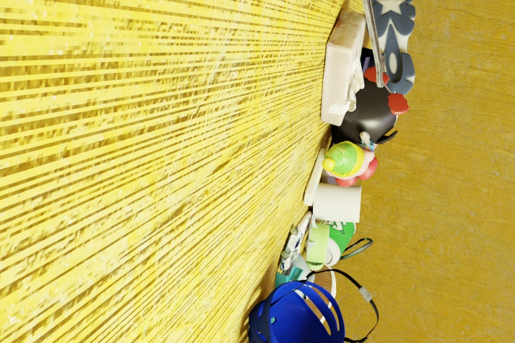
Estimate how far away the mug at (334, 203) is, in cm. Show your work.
Edges: (312, 205), (360, 204)
Real size ≈ 10.3 cm
Apparent size = √((360 - 312)² + (205 - 204)²) = 48 px
Focal length ≈ 570 px
Distance from the camera = focal length · real size / apparent size = 570 · 10.3 / 48 = 122.3 cm
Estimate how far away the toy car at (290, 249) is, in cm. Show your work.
Edges: (298, 229), (283, 271)
Real size ≈ 8.3 cm
Apparent size = √((298 - 283)² + (271 - 229)²) = 45 px
Distance from the camera = focal length · real size / apparent size = 570 · 8.3 / 45 = 105.1 cm
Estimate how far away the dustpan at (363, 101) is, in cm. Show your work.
Edges: (361, 53), (361, 141)
Real size ≈ 21.3 cm
Apparent size = 141 - 53 = 88 px
Distance from the camera = focal length · real size / apparent size = 570 · 21.3 / 88 = 138.0 cm
